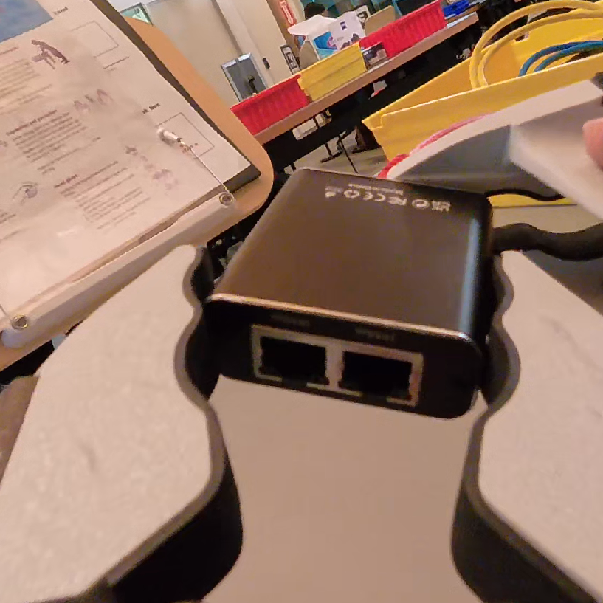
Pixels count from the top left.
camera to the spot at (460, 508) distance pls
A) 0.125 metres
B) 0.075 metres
B
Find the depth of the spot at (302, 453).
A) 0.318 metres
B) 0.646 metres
A
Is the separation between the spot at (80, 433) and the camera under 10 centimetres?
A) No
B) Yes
B
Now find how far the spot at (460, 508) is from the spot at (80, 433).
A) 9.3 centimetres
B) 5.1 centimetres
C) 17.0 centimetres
B
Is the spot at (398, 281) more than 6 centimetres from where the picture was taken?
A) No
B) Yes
B
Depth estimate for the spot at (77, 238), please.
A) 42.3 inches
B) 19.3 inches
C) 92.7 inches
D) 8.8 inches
B
